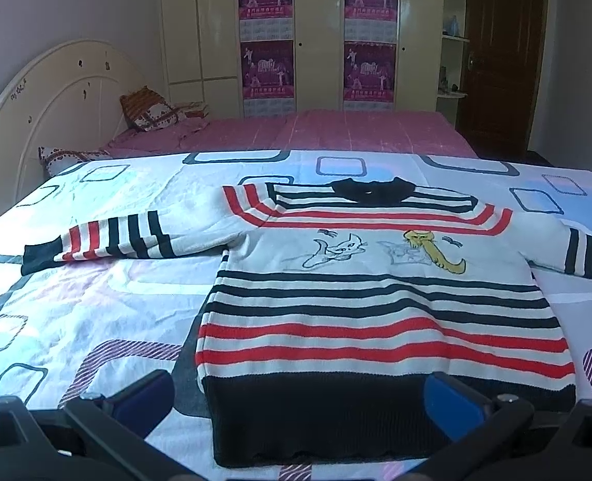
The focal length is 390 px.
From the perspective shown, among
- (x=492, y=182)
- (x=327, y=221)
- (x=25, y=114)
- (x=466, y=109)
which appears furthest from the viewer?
(x=466, y=109)

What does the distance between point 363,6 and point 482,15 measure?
1240mm

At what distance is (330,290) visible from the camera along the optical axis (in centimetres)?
45.3

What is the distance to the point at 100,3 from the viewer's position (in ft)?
5.350

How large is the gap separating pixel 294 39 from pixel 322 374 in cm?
270.7

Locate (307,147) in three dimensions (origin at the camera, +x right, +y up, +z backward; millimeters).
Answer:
(47, 399, -1619)

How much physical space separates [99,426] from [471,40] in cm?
368.6

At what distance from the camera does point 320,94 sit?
2.739 meters

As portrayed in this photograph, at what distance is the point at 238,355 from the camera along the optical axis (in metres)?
0.368

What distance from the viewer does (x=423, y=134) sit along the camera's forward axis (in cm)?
181.3

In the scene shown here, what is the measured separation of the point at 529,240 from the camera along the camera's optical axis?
0.556 meters

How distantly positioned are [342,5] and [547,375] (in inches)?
108.68

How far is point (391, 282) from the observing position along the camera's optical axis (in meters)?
0.455

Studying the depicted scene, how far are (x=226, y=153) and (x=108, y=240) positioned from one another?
1.394ft

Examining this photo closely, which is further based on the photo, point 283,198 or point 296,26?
point 296,26

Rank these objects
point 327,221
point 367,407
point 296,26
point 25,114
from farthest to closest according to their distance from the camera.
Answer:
point 296,26, point 25,114, point 327,221, point 367,407

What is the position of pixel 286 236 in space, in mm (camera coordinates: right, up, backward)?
(-14, 7, -562)

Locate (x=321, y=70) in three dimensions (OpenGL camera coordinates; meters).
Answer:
(0.185, 1.265, -2.647)

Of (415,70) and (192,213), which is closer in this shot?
(192,213)

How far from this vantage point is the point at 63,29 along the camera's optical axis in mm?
1374

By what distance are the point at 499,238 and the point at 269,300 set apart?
1.250 feet

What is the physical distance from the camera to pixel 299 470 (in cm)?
26.9

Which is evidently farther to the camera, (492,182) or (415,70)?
(415,70)
